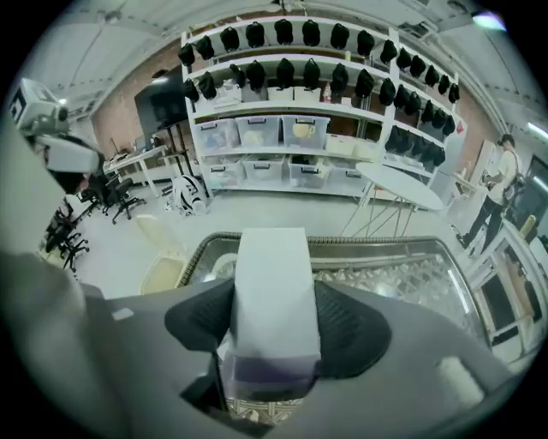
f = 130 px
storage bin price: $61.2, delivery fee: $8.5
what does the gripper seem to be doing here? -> holding a white box over a tray
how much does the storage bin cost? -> $61.2
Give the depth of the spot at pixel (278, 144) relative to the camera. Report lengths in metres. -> 1.20m.
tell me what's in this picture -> a gripper with dark fingers holds a white box-like object above a metal-rimmed tray, in a room with white shelves full of black items and clear plastic bins.
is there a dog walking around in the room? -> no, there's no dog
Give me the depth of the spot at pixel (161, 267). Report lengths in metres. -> 0.48m.
